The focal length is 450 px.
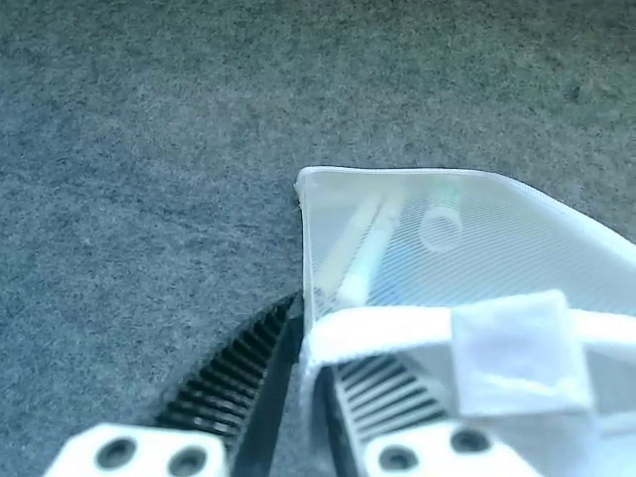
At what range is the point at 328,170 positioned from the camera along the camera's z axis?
0.957 feet

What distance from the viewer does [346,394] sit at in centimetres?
9.4

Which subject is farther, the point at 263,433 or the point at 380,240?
the point at 380,240

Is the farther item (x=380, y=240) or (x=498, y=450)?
(x=380, y=240)

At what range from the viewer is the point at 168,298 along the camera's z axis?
271 mm

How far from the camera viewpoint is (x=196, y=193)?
0.29m

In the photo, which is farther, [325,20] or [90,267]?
[325,20]

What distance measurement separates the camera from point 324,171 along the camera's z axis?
29.2cm

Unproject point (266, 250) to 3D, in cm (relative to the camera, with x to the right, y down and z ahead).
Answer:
(-3.1, 0.8, 27.9)

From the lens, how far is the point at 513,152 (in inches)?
11.79

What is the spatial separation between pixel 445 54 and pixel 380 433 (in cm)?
30.1

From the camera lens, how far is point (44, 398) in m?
0.26

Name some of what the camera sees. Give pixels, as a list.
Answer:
- white translucent mesh pouch (448,259)

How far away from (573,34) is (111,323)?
371 mm

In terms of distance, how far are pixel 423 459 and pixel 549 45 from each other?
341 mm

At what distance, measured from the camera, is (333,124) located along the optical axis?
303mm

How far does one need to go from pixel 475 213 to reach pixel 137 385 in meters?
0.22

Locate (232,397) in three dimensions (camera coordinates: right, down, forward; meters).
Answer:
(-0.017, 0.033, 0.092)
